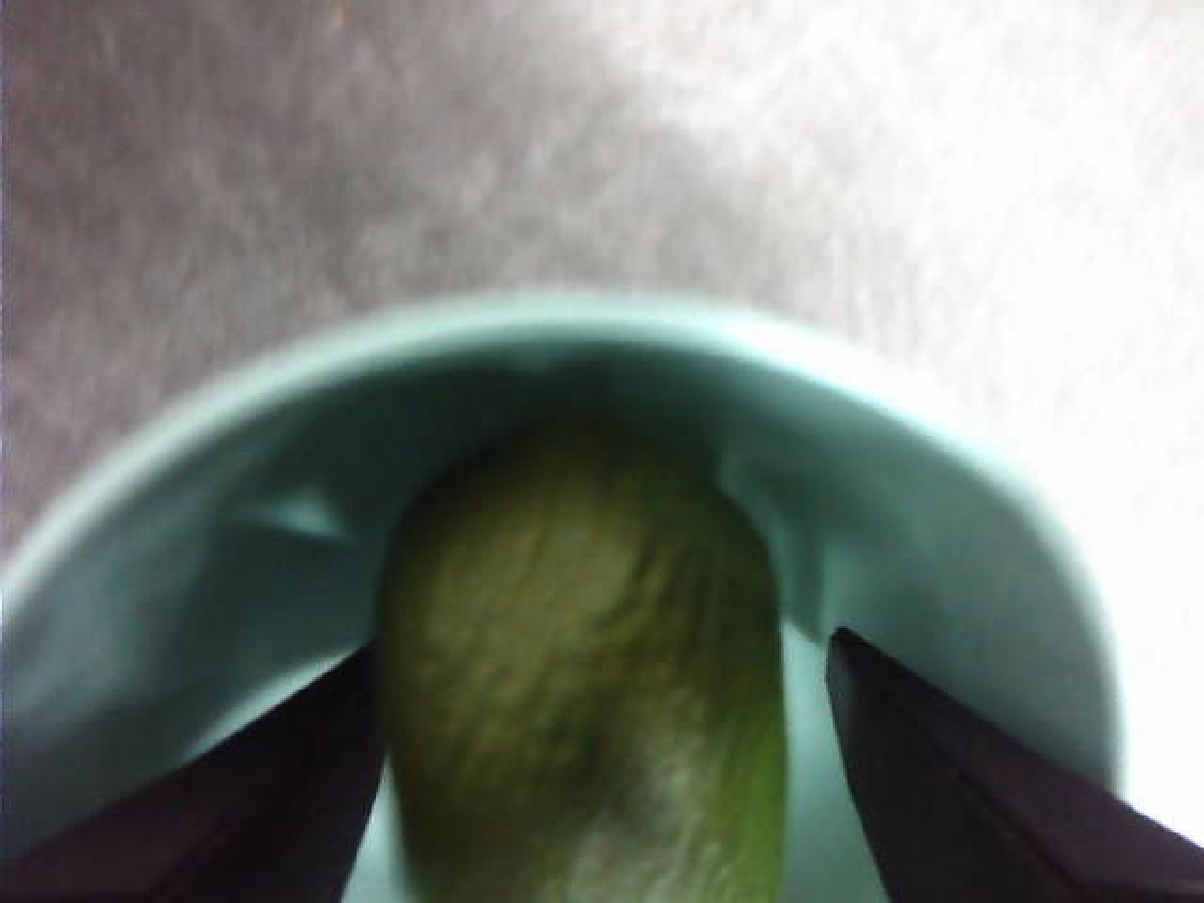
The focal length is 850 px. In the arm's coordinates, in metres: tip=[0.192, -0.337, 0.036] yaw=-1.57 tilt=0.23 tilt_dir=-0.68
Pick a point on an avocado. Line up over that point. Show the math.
Avocado: at (584, 659)
Spot straight below the gripper: (623, 657)
Offset right in the image: about -0.009 m
Offset up in the image: about 0.015 m
Image right, in the arm's axes = (cos(yaw), sin(yaw)) = (cos(-1.57), sin(-1.57)) = (0.001, -1.000)
Image up, in the arm's axes = (-sin(yaw), cos(yaw)) = (1.000, 0.001)
Move = offset right * image right + offset up * image up = -0.009 * (0.001, -1.000) + 0.015 * (1.000, 0.001) = (0.015, 0.009) m
Goal = tip + move = (0.192, -0.337) + (0.015, 0.009) = (0.207, -0.328) m
Length of the move = sqrt(0.015^2 + 0.009^2) = 0.017 m
Lined up already (within 0.02 m)? 0.017 < 0.02, so yes
